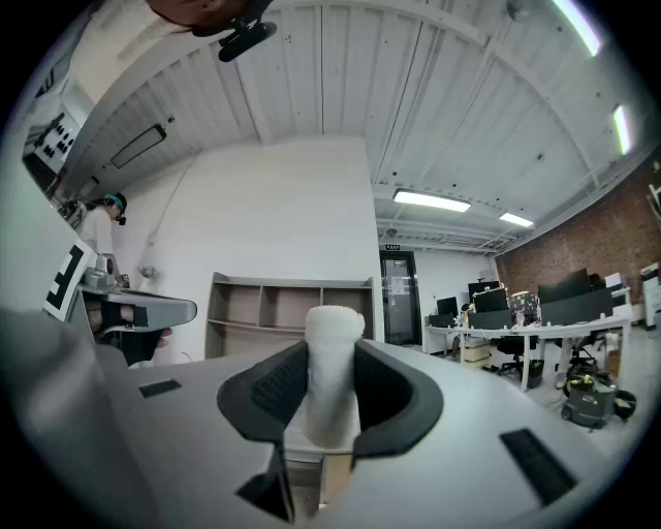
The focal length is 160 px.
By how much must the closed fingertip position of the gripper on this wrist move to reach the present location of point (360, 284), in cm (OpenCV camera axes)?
(17.0, 6.4, 80.6)

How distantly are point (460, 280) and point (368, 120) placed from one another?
4.466m

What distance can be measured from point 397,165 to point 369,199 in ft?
4.054

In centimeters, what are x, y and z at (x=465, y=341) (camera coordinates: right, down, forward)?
(235.6, 137.0, 214.2)

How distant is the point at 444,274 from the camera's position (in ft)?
12.358

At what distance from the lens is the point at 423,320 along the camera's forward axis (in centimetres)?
341.3

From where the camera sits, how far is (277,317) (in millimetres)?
848

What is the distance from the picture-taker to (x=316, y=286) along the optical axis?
776mm

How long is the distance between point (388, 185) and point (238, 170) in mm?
1983

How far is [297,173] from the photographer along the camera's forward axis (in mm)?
1192

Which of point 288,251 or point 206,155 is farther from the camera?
point 206,155

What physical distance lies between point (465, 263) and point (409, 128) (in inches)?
167.35

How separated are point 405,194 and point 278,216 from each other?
1529mm

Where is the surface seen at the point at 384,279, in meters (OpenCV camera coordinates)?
(1.291, 0.367, 3.830)

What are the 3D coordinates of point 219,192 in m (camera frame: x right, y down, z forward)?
(-1.007, -0.639, 1.133)

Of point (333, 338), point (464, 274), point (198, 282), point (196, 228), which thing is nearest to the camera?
point (333, 338)

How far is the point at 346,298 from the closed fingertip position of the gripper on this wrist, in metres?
0.800

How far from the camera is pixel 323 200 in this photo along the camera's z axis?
1.098m

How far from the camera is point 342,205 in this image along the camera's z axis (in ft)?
3.579

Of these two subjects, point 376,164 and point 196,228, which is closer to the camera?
point 196,228

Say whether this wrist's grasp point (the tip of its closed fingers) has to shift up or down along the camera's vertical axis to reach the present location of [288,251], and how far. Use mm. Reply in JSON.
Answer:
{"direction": "up", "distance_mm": 138}

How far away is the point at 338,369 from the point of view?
3.87 inches

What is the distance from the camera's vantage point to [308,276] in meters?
0.921

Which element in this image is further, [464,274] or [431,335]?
[464,274]

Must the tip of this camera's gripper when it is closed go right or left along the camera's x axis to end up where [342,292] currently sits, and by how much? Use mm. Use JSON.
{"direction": "right", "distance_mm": 59}

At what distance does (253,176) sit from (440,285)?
14.860ft

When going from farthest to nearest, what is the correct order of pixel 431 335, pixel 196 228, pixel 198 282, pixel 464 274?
pixel 464 274
pixel 431 335
pixel 196 228
pixel 198 282
